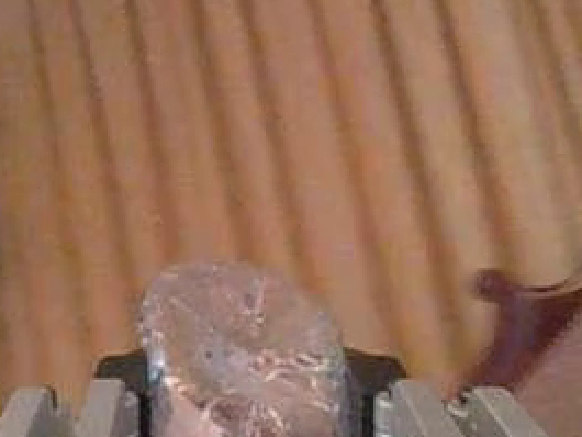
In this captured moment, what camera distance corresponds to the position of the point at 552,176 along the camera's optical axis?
1805 millimetres

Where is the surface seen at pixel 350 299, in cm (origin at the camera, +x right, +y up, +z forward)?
(12.7, -17.8, 194.5)

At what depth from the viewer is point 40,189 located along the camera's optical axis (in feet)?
7.060

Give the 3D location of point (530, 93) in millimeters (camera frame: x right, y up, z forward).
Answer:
(487, 260, 1814)

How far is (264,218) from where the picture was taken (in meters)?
1.994

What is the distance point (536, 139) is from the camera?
1.807 m

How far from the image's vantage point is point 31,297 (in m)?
2.155

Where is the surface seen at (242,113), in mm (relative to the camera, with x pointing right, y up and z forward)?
(-116, 248, 2008)

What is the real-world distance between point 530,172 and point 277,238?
563 millimetres

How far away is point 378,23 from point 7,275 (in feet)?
3.682

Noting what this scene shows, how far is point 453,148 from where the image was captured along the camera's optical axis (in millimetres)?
1862

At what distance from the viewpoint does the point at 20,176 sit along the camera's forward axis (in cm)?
216.5

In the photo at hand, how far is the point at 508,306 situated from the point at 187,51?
3.343ft

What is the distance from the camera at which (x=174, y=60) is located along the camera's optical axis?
2061 mm

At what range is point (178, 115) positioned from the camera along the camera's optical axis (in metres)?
2.056
